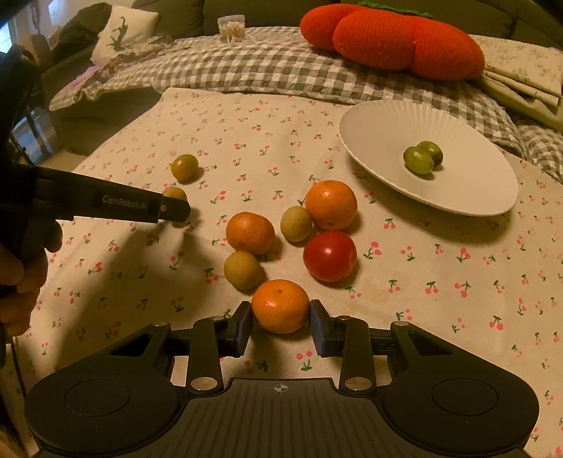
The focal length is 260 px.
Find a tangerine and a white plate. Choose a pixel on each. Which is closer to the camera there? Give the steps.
Tangerine: at (280, 305), depth ≈ 12.4 cm
White plate: at (468, 197), depth ≈ 20.8 cm
Depths: 12.4 < 20.8
Closer to the camera: tangerine
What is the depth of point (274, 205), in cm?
23.2
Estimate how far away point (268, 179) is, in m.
0.252
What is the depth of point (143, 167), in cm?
29.3
